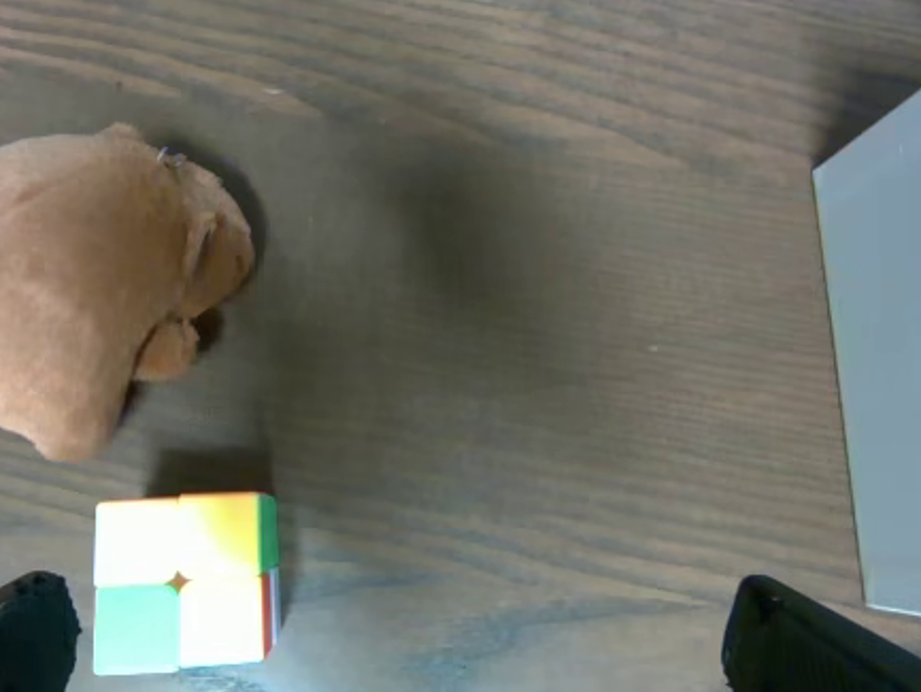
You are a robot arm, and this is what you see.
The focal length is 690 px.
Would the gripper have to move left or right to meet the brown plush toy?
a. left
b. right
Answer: a.
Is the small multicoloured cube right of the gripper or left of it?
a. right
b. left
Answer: b.
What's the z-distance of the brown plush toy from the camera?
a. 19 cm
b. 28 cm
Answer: a.
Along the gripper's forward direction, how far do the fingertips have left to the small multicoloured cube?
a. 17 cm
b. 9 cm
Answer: b.
